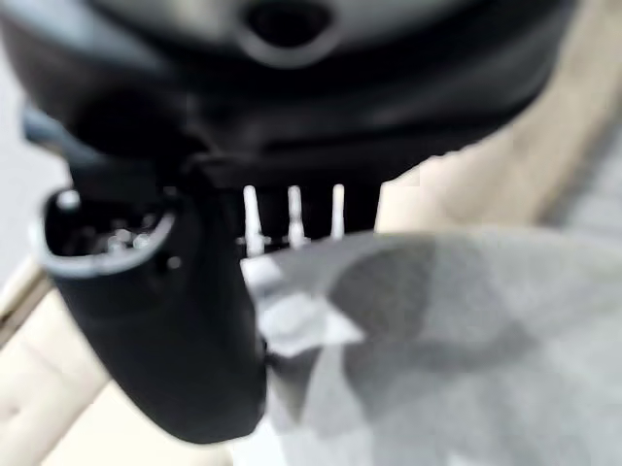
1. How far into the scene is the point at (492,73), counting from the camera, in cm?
Approximately 4.7 cm.
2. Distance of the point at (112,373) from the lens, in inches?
Approximately 3.3 in.
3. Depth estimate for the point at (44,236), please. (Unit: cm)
Approximately 6.9 cm.
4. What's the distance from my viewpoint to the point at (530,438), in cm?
Approximately 9.9 cm.
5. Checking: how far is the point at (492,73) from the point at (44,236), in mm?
Approximately 98 mm.
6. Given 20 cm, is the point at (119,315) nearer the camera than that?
Yes.
